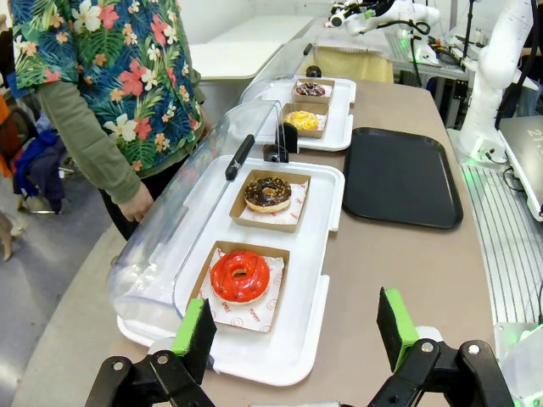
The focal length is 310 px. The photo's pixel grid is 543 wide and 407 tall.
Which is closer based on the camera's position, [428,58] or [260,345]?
[260,345]

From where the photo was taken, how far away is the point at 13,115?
1977 millimetres

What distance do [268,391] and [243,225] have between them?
0.30m

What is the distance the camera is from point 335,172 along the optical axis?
64.5cm

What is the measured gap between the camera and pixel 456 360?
8.5 cm

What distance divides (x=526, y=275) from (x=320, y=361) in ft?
2.03

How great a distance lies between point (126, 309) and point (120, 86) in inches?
18.75

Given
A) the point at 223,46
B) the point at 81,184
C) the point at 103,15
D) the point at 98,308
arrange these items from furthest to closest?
the point at 81,184, the point at 223,46, the point at 98,308, the point at 103,15

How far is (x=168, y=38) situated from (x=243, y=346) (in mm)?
693

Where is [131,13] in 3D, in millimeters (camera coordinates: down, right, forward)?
(-418, -303, 521)

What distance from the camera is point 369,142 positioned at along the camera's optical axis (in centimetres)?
76.1

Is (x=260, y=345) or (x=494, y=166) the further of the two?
(x=494, y=166)

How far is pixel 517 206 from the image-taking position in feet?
2.42

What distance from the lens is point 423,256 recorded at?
50.2cm

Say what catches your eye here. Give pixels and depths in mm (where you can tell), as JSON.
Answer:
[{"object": "red-glazed donut", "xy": [239, 275], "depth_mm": 470}, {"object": "tray", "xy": [399, 174], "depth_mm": 666}, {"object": "raised clear lid", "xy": [204, 181]}]

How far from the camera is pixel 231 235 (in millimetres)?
562

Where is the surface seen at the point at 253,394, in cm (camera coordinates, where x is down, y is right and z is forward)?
(24.9, -2.5, 35.9)

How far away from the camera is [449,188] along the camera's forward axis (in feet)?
2.04
